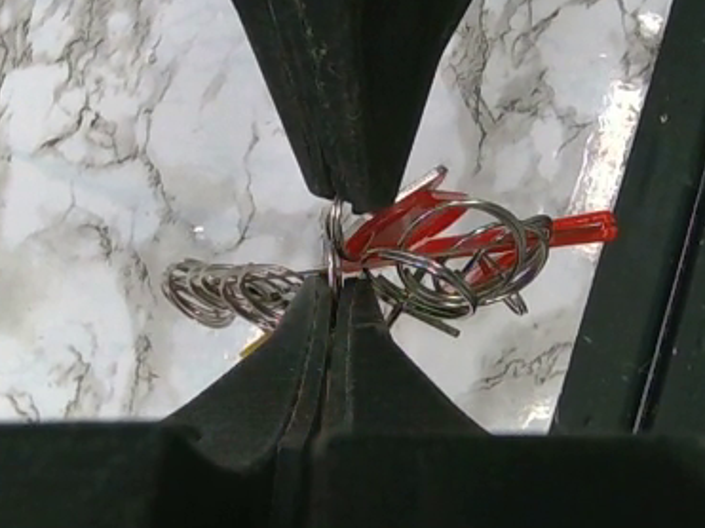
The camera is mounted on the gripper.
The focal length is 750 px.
- What depth would a depth sensor at the camera report for the point at column 206, row 18 in cm? Round it. Just the number.
= 33
- How much is the distance from the point at column 206, row 18 to the point at column 491, row 19 in cm? Round it. Just the number.
= 13
- Find how much deeper the point at column 491, row 99 is than the point at column 369, row 352 in this image. Answer in cm. Round it. Just the number.
= 22
